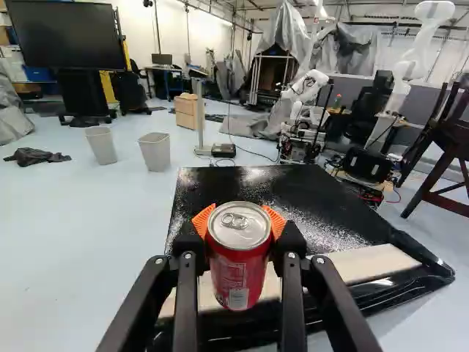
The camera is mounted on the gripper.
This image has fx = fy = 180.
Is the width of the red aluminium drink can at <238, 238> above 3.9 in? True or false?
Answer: False
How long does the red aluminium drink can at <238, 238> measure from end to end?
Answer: Around 4 in
